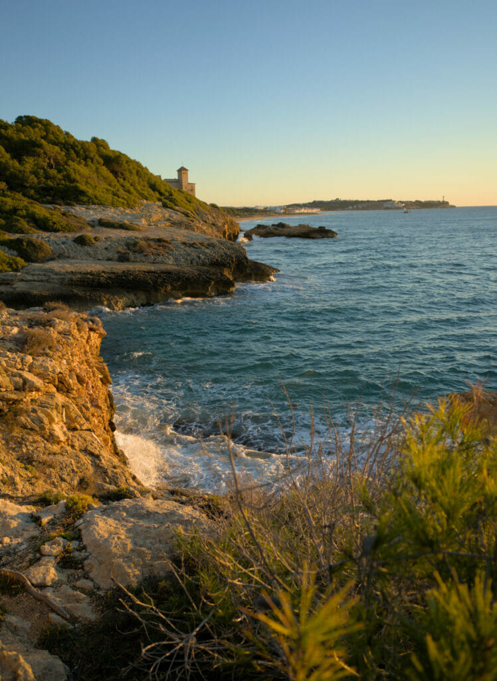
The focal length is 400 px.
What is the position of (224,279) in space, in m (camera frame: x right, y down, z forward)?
(-1.53, -3.96, 26.30)

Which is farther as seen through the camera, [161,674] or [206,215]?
[206,215]

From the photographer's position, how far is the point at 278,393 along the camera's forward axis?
1252 cm

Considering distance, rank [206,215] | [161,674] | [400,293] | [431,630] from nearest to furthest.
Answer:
[431,630] < [161,674] < [400,293] < [206,215]

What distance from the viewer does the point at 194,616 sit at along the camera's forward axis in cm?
283

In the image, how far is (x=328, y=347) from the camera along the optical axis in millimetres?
16625

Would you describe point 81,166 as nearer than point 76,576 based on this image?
No

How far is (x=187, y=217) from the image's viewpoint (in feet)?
132

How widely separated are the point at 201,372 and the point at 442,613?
13185 millimetres

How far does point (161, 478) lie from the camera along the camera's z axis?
27.6 ft

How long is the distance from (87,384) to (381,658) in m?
7.98

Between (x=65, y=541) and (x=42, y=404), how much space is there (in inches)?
125

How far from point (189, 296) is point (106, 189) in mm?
17738

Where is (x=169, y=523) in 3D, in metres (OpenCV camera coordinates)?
(-0.84, 1.96, 4.32)

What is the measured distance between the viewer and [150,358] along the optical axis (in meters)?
15.5

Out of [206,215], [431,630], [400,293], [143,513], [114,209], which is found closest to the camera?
[431,630]

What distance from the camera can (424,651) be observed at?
142 cm

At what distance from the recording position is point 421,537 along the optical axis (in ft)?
5.03

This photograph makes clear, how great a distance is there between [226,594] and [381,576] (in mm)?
1569

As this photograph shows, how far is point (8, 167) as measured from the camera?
30.8 metres

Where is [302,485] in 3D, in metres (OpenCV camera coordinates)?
(0.48, 1.29, 3.60)

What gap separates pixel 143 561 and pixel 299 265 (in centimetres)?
3699

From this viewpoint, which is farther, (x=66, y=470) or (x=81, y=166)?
(x=81, y=166)
